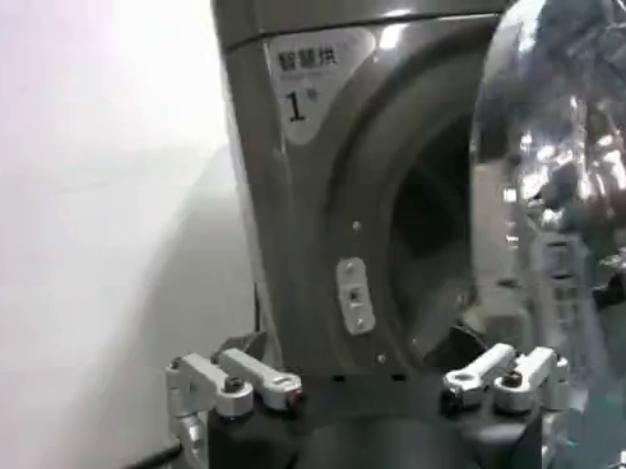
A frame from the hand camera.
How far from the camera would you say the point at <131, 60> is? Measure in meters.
The depth is 1.157 m.
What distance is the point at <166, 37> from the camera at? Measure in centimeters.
It's about 118.4 cm away.
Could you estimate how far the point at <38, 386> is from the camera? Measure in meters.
Close to 1.065 m.
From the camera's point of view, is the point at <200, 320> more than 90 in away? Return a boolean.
False
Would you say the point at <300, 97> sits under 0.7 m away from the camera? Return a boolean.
True
